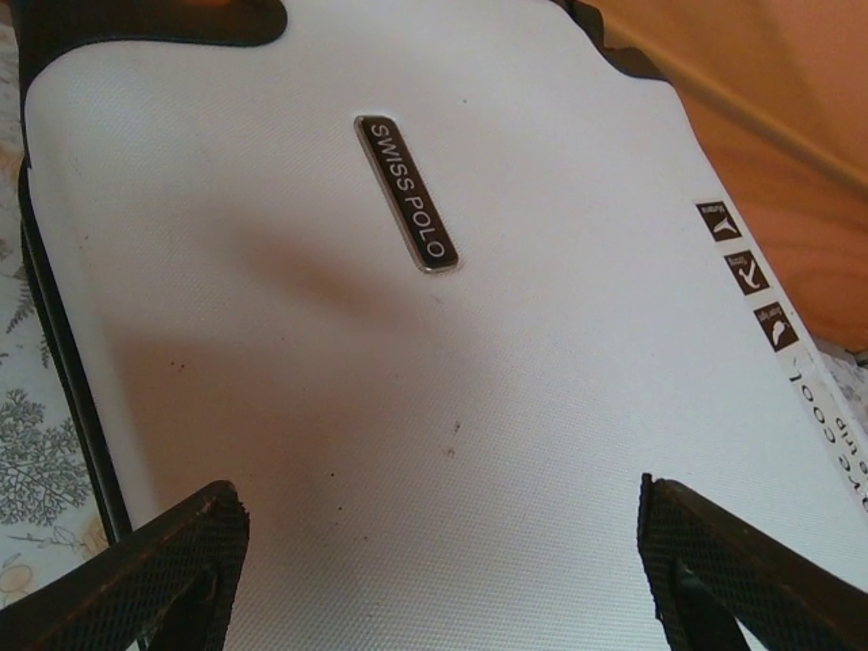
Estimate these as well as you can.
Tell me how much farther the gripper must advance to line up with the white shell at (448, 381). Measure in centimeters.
5 centimetres

